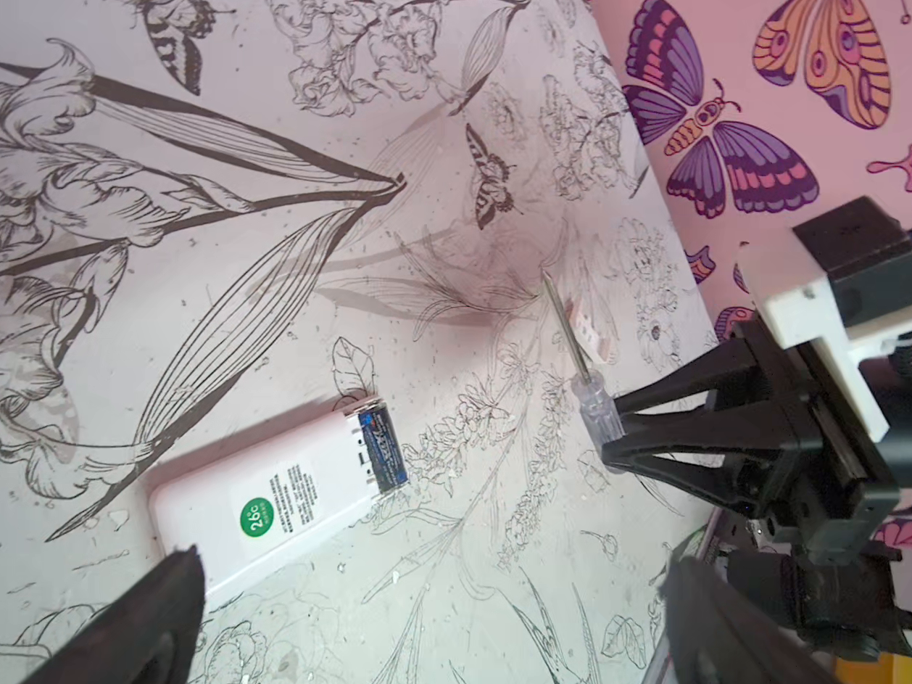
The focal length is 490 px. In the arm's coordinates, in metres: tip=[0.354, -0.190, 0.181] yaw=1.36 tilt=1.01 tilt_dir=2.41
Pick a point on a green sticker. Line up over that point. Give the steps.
Green sticker: pixel (258, 513)
Where the gripper would land: (183, 542)
Gap right in the picture ≈ 0.025 m
Gap up in the picture ≈ 0.011 m
Picture right, in the arm's axes = (cos(yaw), sin(yaw)) = (cos(1.36), sin(1.36)) = (0.209, 0.978)
Picture up, in the arm's axes = (-sin(yaw), cos(yaw)) = (-0.978, 0.209)
Move = gap right · picture right + gap up · picture up = 0.025 · (0.209, 0.978) + 0.011 · (-0.978, 0.209) = (-0.006, 0.027) m
Target = tip + move = (0.354, -0.190) + (-0.006, 0.027) = (0.348, -0.163) m
Length of the move = √((-0.006)² + 0.027²) = 0.028 m
Lined up to begin with (within 0.02 m)? 0.028 ≥ 0.02, so no
